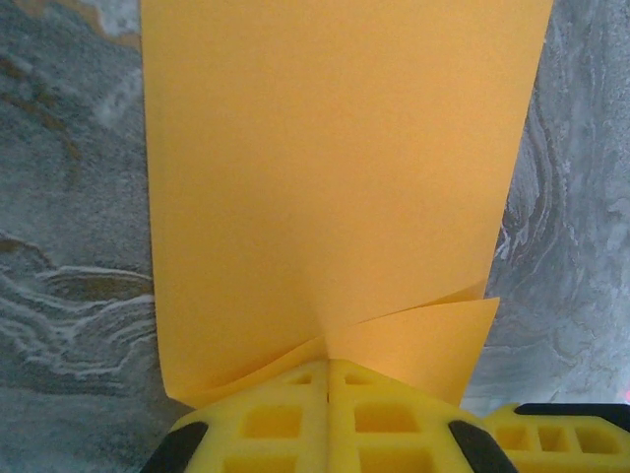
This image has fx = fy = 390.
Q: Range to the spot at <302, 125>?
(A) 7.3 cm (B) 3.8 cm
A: A
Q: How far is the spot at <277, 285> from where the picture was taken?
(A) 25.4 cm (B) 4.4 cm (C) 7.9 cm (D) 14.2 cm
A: C
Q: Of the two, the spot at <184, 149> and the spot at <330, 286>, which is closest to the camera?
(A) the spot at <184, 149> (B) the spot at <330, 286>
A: A
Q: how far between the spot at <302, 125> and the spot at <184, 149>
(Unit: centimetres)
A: 2.3 cm.
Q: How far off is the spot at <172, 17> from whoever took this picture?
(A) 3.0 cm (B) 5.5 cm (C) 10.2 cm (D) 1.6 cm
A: B
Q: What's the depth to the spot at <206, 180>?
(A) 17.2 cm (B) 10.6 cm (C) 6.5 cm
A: C
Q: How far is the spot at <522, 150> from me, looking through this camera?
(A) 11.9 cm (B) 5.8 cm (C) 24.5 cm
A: A
